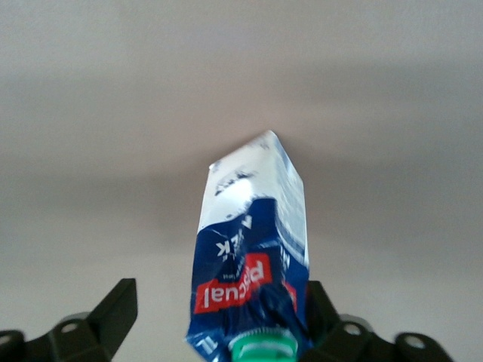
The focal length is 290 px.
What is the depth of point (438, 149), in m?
0.29
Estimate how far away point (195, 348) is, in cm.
13.7
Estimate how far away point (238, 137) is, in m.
0.29
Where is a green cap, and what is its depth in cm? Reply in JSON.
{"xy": [259, 347], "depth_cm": 13.0}
